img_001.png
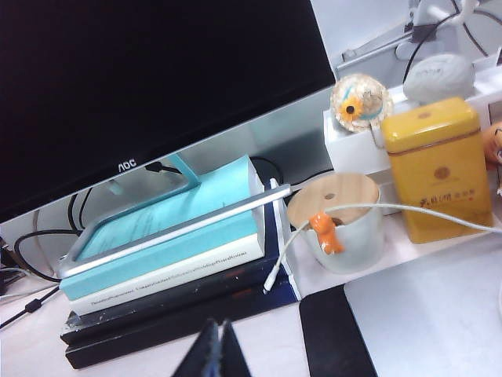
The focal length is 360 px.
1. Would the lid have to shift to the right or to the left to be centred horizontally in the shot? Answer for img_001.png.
Left.
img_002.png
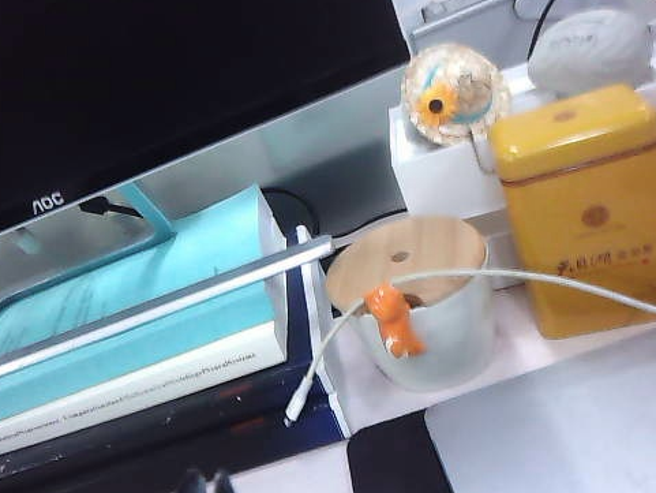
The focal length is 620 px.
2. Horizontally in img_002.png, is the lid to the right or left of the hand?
Right.
